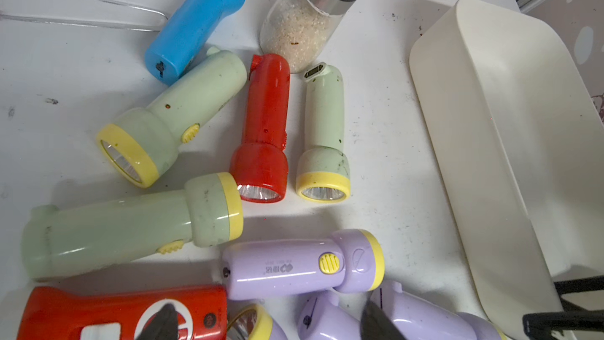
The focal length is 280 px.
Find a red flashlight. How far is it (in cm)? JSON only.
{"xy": [259, 167], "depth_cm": 20.4}
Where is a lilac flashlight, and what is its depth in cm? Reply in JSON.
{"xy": [341, 262], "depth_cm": 21.1}
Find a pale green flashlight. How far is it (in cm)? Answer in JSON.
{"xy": [324, 180], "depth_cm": 22.3}
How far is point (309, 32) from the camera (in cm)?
24.8
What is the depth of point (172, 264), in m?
0.202
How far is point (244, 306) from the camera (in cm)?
21.2
